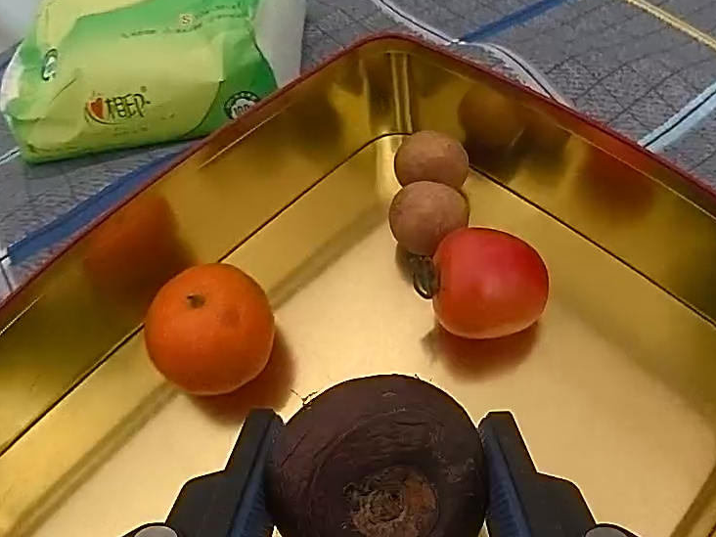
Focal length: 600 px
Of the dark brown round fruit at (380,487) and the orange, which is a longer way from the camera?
The more distant is the orange.

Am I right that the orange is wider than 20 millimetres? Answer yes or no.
Yes.

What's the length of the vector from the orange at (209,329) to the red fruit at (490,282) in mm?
About 76 millimetres.

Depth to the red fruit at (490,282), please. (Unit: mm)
Maybe 160 millimetres.

